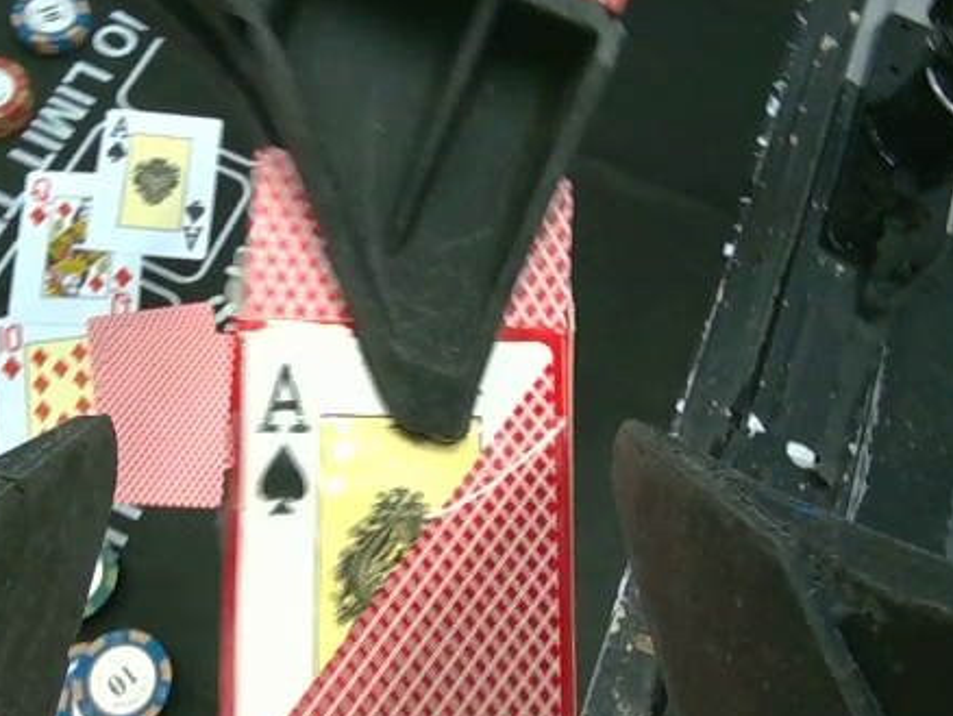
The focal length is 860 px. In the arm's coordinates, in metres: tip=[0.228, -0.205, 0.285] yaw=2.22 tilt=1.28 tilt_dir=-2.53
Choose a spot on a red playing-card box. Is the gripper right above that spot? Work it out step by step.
Red playing-card box: pixel (429, 708)
Spot straight below the gripper: (356, 452)
Offset right in the picture ≈ 0.015 m
Offset up in the picture ≈ -0.044 m
Picture right, in the arm's axes = (cos(yaw), sin(yaw)) = (cos(2.22), sin(2.22)) = (-0.605, 0.797)
Picture up, in the arm's axes = (-sin(yaw), cos(yaw)) = (-0.797, -0.605)
Move = offset right × picture right + offset up × picture up = 0.015 × (-0.605, 0.797) + (-0.044) × (-0.797, -0.605) = (0.026, 0.039) m
Target = tip + move = (0.228, -0.205) + (0.026, 0.039) = (0.254, -0.166) m
Distance to move = √(0.026² + 0.039²) = 0.047 m
Lined up (within 0.02 m)? 0.047 ≥ 0.02, so no
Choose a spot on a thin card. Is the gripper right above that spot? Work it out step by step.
Thin card: pixel (155, 199)
Spot straight below the gripper: (356, 452)
Offset right in the picture ≈ -0.083 m
Offset up in the picture ≈ 0.203 m
Picture right, in the arm's axes = (cos(yaw), sin(yaw)) = (cos(2.22), sin(2.22)) = (-0.605, 0.797)
Picture up, in the arm's axes = (-sin(yaw), cos(yaw)) = (-0.797, -0.605)
Move = offset right × picture right + offset up × picture up = -0.083 × (-0.605, 0.797) + 0.203 × (-0.797, -0.605) = (-0.112, -0.189) m
Target = tip + move = (0.228, -0.205) + (-0.112, -0.189) = (0.116, -0.394) m
Distance to move = √((-0.112)² + (-0.189)²) = 0.220 m
Lined up (within 0.02 m)? 0.220 ≥ 0.02, so no
